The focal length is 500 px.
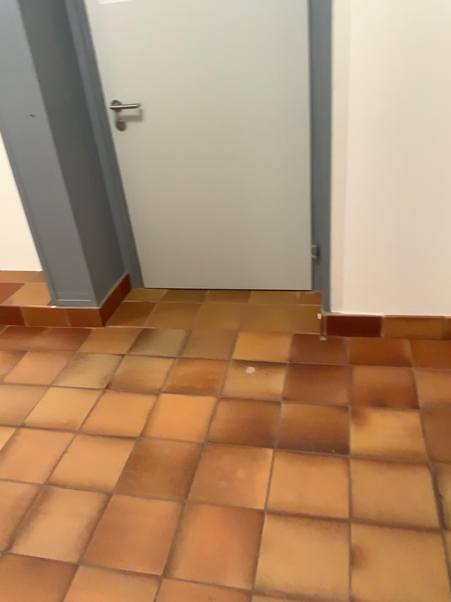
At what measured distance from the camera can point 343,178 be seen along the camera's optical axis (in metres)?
1.95

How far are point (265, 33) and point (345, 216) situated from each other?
2.80 ft

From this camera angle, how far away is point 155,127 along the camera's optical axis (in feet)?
7.93

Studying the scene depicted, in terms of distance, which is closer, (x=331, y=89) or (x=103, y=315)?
(x=331, y=89)

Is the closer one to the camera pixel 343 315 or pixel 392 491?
pixel 392 491

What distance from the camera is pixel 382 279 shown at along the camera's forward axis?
2.15 metres

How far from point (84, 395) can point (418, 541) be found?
1360 mm

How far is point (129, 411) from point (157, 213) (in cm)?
111

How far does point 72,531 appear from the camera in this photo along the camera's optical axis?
5.07 ft

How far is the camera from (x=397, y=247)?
2.06 meters

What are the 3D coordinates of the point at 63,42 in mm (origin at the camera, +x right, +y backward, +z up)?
(-706, -2195, 1105)

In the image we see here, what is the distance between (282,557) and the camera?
55.4 inches

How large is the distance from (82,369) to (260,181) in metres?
1.22

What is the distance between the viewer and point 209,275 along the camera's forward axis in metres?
2.77

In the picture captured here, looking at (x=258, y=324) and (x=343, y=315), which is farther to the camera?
(x=258, y=324)

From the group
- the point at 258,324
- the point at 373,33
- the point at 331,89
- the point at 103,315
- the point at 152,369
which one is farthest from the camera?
the point at 103,315

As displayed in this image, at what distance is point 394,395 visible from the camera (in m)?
1.93

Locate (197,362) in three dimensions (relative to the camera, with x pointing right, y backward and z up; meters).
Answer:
(-0.12, -2.24, -0.30)

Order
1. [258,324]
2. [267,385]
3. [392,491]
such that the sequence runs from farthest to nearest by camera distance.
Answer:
[258,324], [267,385], [392,491]

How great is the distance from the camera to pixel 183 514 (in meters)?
1.56

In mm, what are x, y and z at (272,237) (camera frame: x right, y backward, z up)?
(248, -2582, 293)

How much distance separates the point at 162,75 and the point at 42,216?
854 mm

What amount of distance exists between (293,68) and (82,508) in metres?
1.91
